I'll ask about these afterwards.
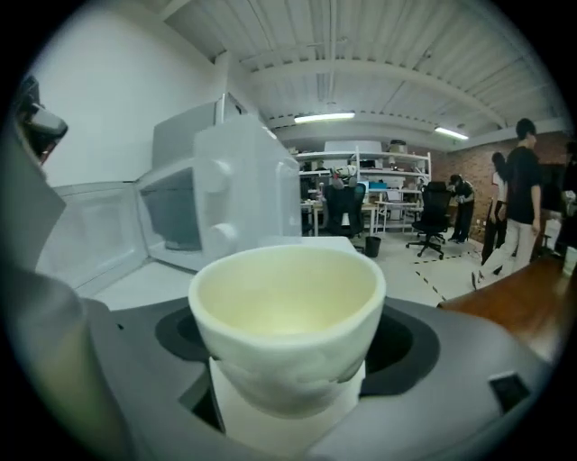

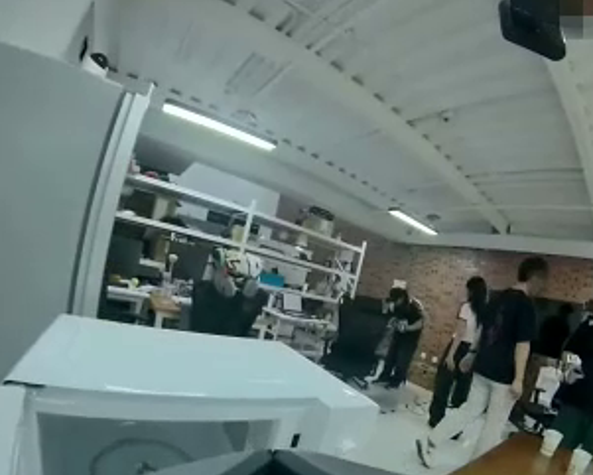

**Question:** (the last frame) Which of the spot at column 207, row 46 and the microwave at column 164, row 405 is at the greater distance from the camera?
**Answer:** spot at column 207, row 46

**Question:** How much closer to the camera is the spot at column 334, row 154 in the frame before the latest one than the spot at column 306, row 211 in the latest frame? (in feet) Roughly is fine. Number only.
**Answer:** 5

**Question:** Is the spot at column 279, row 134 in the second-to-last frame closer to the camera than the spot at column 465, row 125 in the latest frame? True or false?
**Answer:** False.

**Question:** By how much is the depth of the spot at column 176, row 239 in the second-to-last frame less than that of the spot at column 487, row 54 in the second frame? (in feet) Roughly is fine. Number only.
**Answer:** 4

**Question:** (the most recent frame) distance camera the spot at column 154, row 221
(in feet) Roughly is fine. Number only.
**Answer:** 9

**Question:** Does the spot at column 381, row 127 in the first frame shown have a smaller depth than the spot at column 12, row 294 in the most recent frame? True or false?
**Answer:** False.

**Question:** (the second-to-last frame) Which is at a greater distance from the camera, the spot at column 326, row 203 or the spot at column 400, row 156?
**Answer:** spot at column 400, row 156

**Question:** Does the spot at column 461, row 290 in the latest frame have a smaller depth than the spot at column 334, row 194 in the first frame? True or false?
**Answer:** False.

